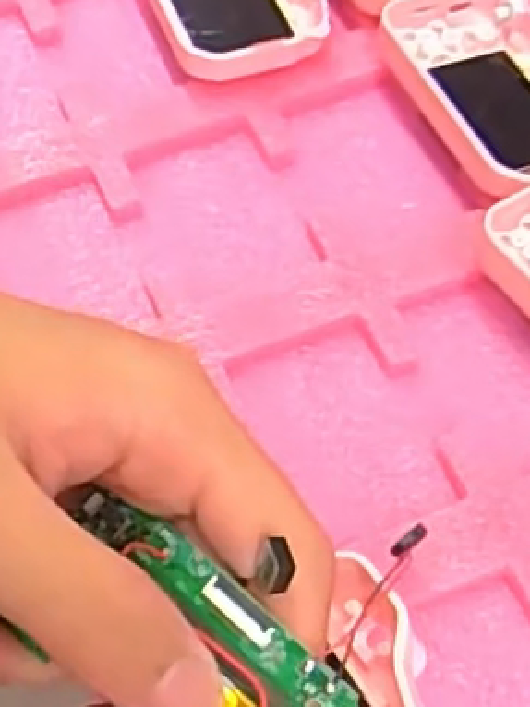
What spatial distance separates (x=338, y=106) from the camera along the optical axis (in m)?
0.38

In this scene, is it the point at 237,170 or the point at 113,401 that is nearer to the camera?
the point at 113,401

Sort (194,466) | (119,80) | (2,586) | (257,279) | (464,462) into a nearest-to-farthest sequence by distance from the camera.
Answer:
(2,586) < (194,466) < (464,462) < (257,279) < (119,80)

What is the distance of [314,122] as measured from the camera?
1.220ft

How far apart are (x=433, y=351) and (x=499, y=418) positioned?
0.03 metres

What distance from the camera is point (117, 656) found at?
0.19 metres

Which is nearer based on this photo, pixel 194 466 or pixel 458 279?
pixel 194 466

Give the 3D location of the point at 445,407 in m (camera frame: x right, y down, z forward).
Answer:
(0.052, 0.016, 0.313)

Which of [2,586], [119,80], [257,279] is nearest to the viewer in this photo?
[2,586]

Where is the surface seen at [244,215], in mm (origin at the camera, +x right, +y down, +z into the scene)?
(-7, -43, 349)

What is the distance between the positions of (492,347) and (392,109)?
94 millimetres

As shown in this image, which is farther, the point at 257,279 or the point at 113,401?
the point at 257,279

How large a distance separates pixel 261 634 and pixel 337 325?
129 mm

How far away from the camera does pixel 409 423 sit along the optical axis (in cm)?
31.0

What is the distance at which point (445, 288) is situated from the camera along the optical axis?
1.095ft

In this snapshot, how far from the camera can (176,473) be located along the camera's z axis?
209 mm

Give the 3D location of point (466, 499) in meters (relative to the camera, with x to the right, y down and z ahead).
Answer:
(0.053, 0.039, 0.289)

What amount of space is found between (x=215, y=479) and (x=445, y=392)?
0.405ft

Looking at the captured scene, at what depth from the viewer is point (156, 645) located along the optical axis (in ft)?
0.63

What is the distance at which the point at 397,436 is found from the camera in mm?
307

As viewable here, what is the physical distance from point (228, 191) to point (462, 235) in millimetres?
76

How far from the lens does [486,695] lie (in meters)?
0.27

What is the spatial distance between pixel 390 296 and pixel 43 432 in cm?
15.1
